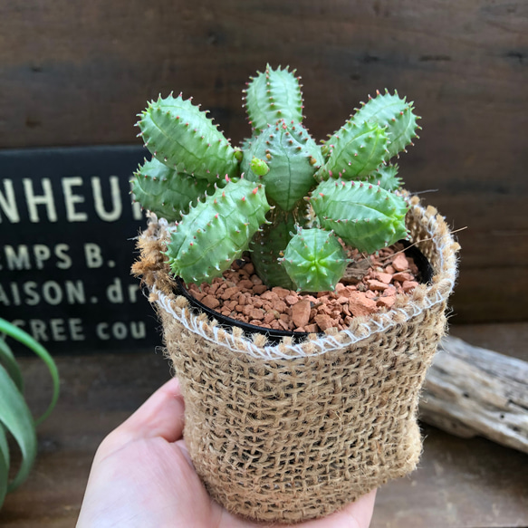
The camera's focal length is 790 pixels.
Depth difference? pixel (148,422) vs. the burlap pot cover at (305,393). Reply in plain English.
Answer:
About 89 millimetres.
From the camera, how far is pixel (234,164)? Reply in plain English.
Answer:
262 millimetres or so.
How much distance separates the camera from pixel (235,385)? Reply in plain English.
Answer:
Roughly 258 millimetres from the viewpoint.
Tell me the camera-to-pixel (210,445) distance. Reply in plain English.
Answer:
284 millimetres or so.
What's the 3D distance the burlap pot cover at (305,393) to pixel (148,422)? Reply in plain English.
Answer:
Somewhere around 113 millimetres.
